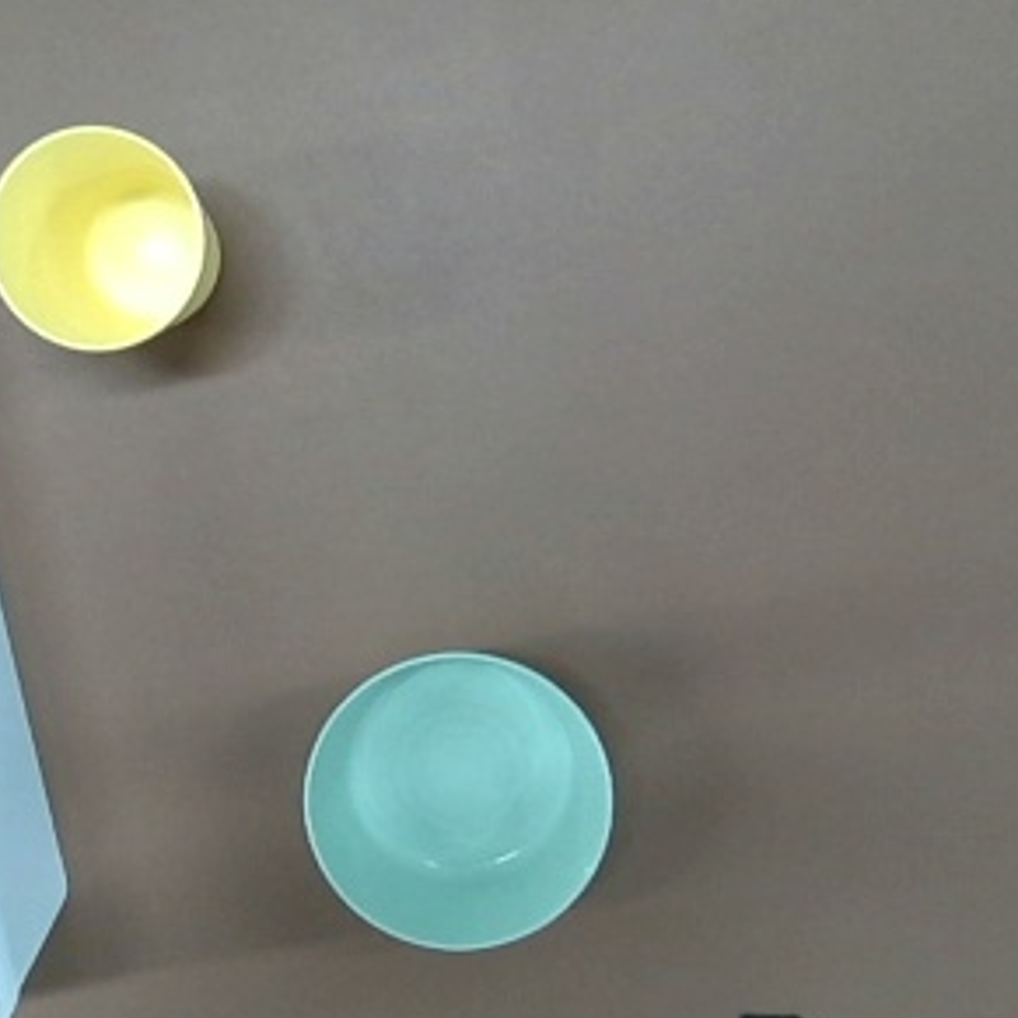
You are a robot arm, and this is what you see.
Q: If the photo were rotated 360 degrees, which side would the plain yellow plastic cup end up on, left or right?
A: left
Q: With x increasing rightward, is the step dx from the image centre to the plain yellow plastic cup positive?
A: no
